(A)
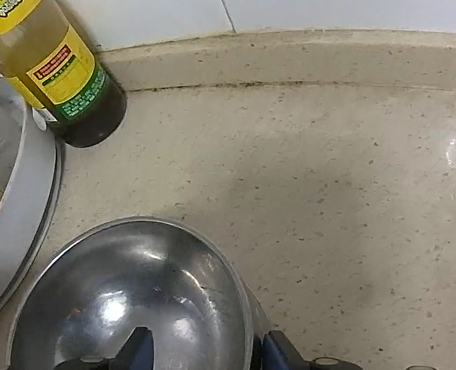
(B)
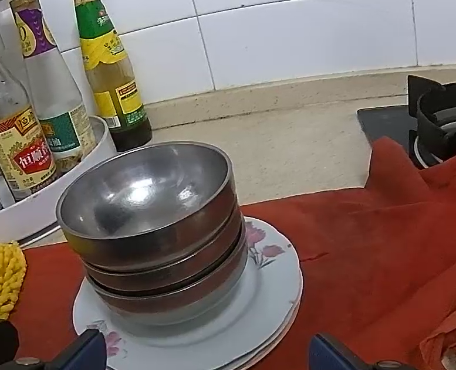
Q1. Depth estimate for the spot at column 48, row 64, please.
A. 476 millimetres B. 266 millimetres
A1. A. 476 millimetres

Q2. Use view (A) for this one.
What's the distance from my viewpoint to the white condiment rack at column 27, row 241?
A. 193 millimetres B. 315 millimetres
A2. B. 315 millimetres

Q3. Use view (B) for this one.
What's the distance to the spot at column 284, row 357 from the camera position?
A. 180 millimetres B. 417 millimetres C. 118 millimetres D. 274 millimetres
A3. D. 274 millimetres

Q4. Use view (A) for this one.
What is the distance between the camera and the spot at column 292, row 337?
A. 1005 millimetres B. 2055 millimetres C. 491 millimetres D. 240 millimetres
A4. D. 240 millimetres

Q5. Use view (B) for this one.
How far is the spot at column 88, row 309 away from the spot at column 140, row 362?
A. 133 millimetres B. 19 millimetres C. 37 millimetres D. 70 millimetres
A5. D. 70 millimetres

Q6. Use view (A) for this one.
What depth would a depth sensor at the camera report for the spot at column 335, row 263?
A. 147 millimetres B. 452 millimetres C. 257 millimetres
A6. C. 257 millimetres

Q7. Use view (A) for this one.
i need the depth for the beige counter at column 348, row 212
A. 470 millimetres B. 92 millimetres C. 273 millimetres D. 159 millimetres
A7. C. 273 millimetres

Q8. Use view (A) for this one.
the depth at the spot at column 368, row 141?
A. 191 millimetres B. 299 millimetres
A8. B. 299 millimetres

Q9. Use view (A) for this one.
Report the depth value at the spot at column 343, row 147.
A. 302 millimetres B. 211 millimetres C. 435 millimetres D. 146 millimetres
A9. A. 302 millimetres

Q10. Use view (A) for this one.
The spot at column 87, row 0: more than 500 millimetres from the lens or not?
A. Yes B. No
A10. B. No

